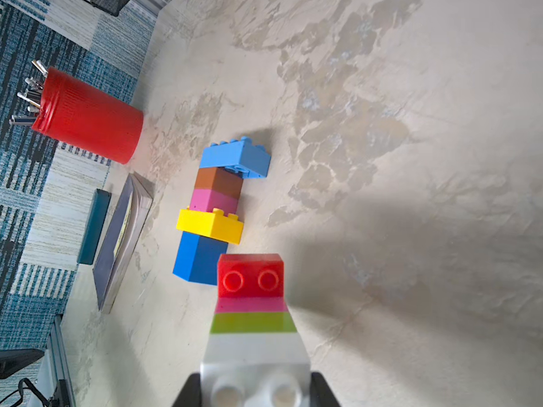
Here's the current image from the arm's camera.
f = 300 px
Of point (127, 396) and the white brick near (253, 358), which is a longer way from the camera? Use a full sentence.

Depth comparison of point (127, 396) and the white brick near (253, 358): the farther is point (127, 396).

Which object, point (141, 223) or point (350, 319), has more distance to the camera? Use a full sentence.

Of point (141, 223) and point (350, 319), the one sitting further away is point (141, 223).

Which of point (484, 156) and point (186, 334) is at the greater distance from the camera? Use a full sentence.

Between point (484, 156) and point (186, 334), the object deeper in the scene is point (186, 334).

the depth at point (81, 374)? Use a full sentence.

The depth of point (81, 374) is 462 millimeters.

